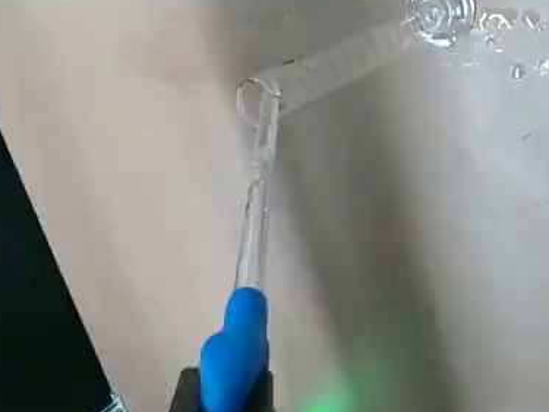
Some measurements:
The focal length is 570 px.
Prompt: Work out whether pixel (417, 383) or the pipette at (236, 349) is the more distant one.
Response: pixel (417, 383)

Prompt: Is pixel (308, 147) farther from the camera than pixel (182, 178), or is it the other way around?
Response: pixel (182, 178)

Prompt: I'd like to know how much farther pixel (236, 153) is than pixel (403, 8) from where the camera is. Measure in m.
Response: 0.238

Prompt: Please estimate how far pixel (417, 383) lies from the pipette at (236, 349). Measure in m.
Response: 0.583

